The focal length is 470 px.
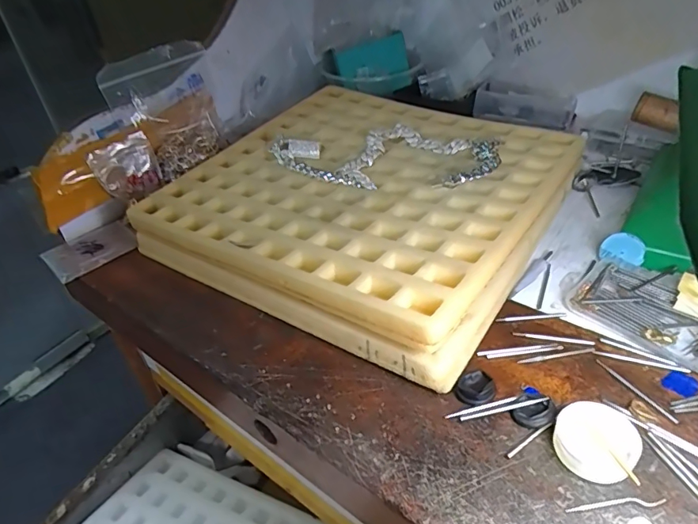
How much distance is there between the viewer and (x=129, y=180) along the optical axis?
0.385 metres

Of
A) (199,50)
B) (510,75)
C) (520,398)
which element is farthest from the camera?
(510,75)

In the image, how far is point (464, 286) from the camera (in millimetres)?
241

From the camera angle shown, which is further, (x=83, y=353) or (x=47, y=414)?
(x=83, y=353)

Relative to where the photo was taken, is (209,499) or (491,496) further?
(209,499)

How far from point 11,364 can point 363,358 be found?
5.684 feet

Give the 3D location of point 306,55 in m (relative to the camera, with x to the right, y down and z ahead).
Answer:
(-0.045, -0.221, 0.503)

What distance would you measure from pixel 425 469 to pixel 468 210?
0.546 ft

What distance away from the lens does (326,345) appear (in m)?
0.270

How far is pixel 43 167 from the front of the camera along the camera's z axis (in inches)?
13.85

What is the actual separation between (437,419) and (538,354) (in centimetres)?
6.9

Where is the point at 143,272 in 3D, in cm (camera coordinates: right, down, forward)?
(-14.8, 0.8, 34.0)

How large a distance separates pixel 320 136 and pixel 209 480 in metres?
0.325

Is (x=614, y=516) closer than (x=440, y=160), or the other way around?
(x=614, y=516)

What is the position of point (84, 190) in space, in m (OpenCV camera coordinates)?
(-0.210, -0.057, 0.373)

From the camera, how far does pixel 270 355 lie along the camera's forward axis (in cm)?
26.8

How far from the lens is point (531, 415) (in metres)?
0.220

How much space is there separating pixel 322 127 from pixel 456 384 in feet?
0.923

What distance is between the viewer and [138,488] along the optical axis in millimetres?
426

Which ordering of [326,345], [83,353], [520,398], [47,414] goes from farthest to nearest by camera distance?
[83,353], [47,414], [326,345], [520,398]

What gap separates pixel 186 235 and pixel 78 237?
12.6cm

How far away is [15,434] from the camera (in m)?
1.365

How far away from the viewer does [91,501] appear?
0.414 m
